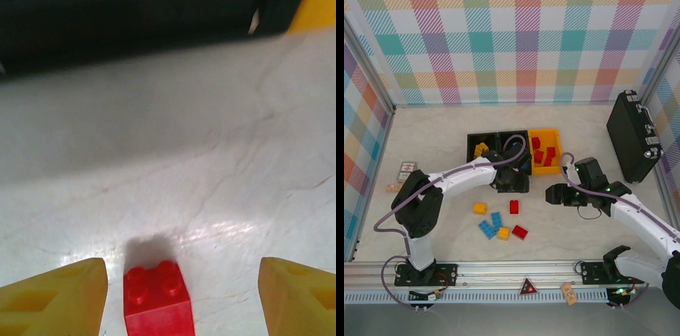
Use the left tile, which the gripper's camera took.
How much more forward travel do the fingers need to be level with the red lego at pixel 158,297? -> 0.022 metres
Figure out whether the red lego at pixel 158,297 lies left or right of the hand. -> Left
